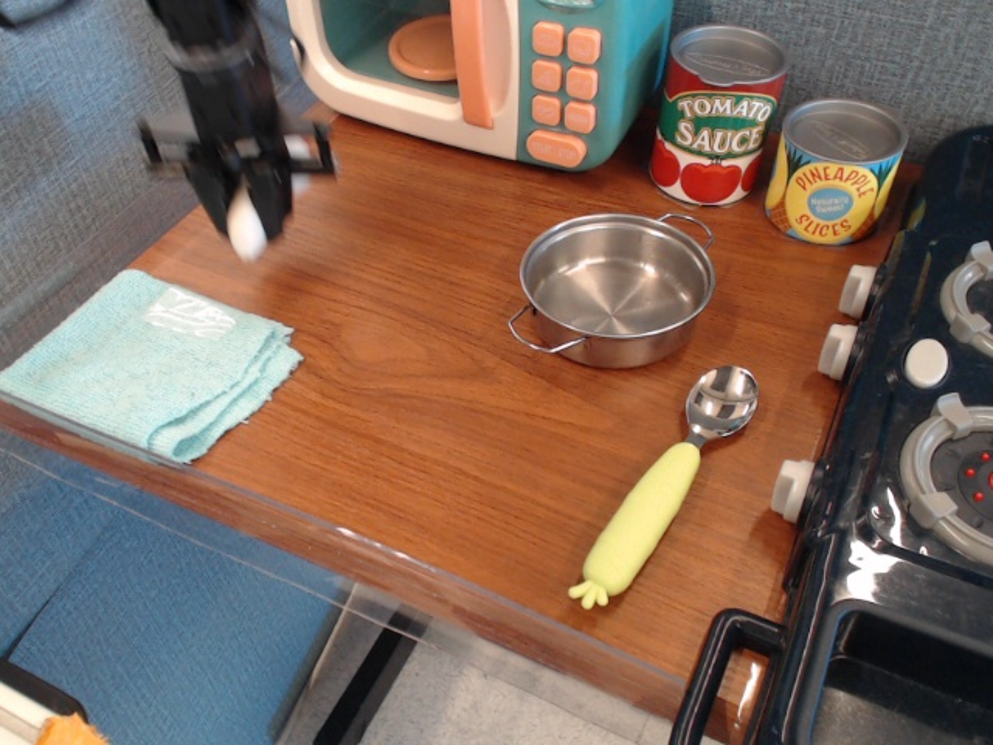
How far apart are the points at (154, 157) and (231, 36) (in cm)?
8.9
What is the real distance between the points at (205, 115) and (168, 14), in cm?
5.2
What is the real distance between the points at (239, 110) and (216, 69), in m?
0.027
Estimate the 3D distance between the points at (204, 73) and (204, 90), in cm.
0.9
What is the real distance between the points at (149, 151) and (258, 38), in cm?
8.2
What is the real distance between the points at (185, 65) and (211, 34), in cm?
1.9
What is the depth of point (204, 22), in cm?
42.1
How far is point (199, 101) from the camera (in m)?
0.452
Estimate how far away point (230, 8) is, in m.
0.429
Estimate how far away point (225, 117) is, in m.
0.457
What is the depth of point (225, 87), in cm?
44.5
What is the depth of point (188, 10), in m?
0.417
